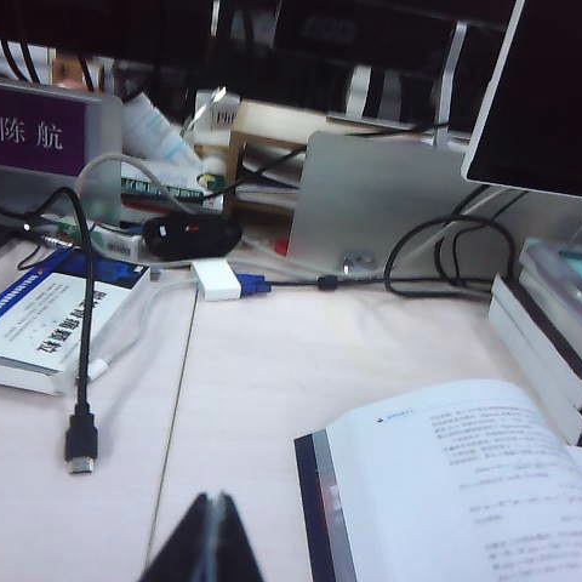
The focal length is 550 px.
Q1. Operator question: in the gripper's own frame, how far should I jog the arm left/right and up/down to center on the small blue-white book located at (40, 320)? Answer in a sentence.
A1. It's 17.4 centimeters to the left and 15.3 centimeters down.

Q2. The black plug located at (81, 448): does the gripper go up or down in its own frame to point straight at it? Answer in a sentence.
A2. In the tool frame, the vertical direction toward the black plug located at (81, 448) is down.

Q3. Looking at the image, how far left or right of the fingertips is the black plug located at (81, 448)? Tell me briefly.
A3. Roughly 11.0 centimeters to the left.

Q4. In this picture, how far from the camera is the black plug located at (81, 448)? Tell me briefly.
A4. About 34.9 centimeters from the camera.

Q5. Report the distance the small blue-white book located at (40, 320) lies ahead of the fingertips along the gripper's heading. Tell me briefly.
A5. 30.7 centimeters along the approach axis.

